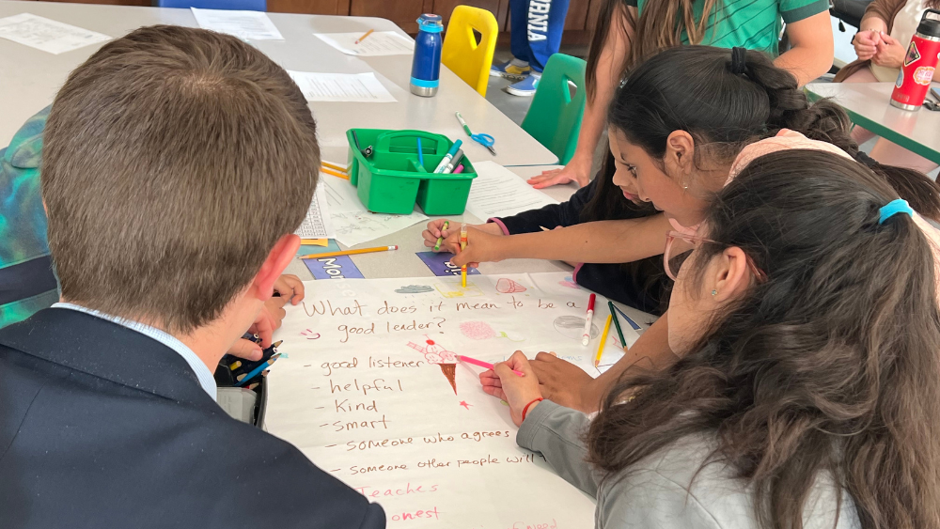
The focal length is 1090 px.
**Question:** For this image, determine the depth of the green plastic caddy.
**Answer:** 6.3 feet

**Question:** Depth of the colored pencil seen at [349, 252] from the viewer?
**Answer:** 6.0 feet

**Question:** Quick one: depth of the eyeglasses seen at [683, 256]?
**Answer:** 5.5 feet

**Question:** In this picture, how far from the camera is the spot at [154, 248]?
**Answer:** 3.8 feet

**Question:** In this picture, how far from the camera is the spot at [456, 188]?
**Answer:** 6.4 feet

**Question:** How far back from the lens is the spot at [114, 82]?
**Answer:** 3.8 feet

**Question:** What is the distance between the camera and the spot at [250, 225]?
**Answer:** 3.9 feet

